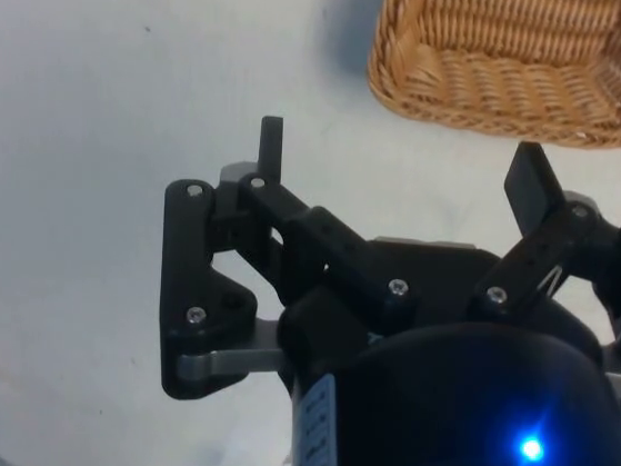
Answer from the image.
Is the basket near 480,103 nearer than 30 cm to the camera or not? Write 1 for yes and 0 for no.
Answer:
0
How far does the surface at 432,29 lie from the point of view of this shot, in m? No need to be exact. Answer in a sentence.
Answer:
The estimated depth of the surface at 432,29 from the camera is 0.43 m.
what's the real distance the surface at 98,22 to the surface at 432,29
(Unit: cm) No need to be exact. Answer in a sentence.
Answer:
The actual distance between the surface at 98,22 and the surface at 432,29 is close to 21 cm.
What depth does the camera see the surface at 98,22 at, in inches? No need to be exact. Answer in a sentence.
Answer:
Seen from the camera, the surface at 98,22 lies at a depth of 17 in.
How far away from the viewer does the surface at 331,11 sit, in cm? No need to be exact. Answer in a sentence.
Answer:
The surface at 331,11 has a depth from the camera of 44 cm.
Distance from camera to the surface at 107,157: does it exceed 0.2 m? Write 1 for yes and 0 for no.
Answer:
1
